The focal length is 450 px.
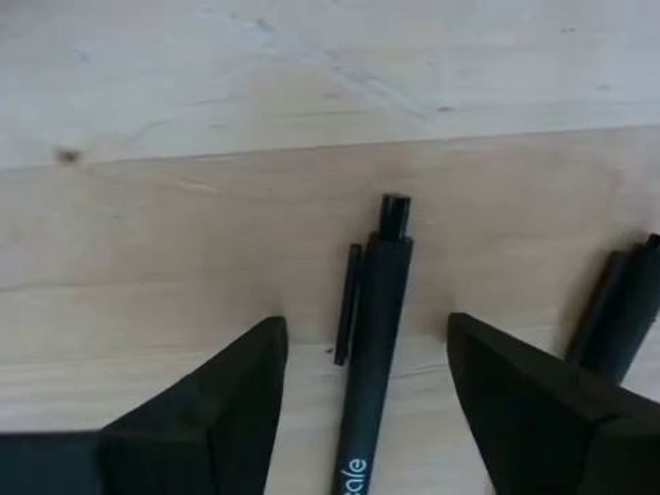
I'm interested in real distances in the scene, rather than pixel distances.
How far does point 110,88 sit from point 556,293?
0.102 meters

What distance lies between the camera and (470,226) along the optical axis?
95 mm

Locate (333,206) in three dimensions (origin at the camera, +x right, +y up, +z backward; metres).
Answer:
(0.001, 0.008, -0.092)

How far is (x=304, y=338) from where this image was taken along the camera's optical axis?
0.100 m

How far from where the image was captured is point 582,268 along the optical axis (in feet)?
0.324

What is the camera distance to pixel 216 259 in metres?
0.093

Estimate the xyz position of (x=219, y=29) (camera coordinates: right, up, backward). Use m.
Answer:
(-0.020, 0.040, -0.082)

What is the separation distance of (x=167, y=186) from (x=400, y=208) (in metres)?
0.047

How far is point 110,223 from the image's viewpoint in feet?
0.295

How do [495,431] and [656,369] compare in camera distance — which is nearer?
[495,431]

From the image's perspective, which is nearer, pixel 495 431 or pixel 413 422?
pixel 495 431

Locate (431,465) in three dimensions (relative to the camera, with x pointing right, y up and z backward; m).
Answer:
(0.025, -0.055, -0.111)

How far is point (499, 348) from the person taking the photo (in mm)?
84

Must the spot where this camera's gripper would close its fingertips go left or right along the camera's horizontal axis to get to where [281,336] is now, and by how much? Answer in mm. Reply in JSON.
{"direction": "left", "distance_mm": 18}

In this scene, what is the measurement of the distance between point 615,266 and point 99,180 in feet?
0.362

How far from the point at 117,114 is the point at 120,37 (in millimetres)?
14

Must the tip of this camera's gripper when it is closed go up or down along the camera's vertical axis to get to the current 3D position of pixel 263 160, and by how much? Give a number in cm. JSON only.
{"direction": "up", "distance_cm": 3.8}

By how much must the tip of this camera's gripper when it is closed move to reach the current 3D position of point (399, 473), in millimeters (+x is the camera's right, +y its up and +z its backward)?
(10, -37, -2)

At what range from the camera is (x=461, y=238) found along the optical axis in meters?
0.095

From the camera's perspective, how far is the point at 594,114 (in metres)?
0.090

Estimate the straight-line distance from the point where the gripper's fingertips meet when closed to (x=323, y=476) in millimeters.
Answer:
38

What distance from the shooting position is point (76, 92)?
0.272ft

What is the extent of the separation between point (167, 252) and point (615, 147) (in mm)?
95

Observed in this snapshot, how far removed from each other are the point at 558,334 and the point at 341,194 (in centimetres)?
6.0
